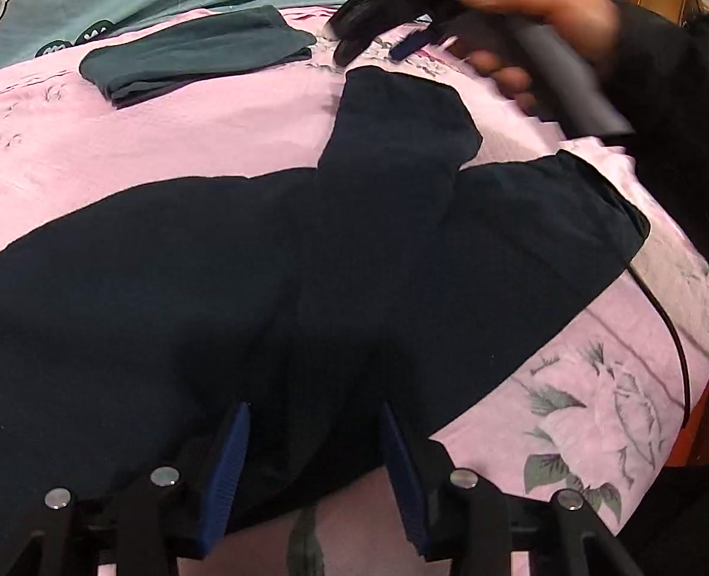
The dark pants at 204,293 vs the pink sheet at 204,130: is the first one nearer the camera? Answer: Yes
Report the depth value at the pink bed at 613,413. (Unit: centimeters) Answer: 14.0 centimeters
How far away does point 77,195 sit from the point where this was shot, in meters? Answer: 0.198 meters
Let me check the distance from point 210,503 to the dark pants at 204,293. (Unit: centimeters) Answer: 8.6 centimeters
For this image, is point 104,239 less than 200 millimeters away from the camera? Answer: Yes
